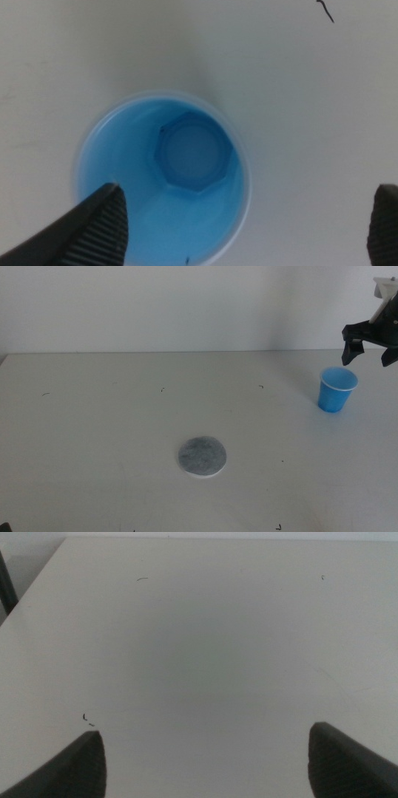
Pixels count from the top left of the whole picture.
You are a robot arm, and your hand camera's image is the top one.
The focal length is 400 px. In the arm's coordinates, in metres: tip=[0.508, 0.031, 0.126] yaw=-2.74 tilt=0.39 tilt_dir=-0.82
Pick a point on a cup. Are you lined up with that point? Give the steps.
Cup: at (165, 174)
Going straight down, the gripper lands at: (267, 160)
Offset right in the picture ≈ -0.062 m
Offset up in the picture ≈ -0.010 m
Picture right, in the arm's axes = (cos(yaw), sin(yaw)) = (cos(-2.74), sin(-2.74)) = (-0.920, -0.391)
Picture up, in the arm's axes = (-sin(yaw), cos(yaw)) = (0.391, -0.920)
Move = offset right × picture right + offset up × picture up = -0.062 × (-0.920, -0.391) + (-0.010) × (0.391, -0.920) = (0.053, 0.033) m
New position = tip + move = (0.508, 0.031) + (0.053, 0.033) = (0.561, 0.064) m
Length of the move = √(0.053² + 0.033²) = 0.062 m
Lined up (within 0.02 m)? 0.062 ≥ 0.02, so no
